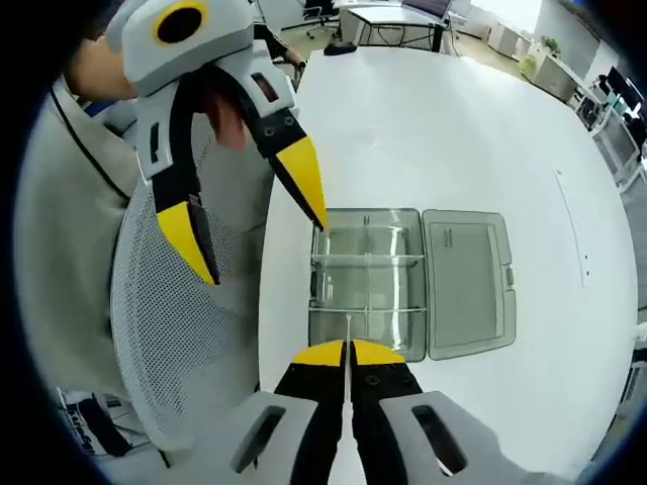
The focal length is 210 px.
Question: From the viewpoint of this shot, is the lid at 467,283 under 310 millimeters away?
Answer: yep

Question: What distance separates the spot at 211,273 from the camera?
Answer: 100 millimeters

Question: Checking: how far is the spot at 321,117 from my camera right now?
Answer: 344 millimeters

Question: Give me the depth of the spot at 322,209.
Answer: 112 millimeters

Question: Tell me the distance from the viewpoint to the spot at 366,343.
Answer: 100 millimeters

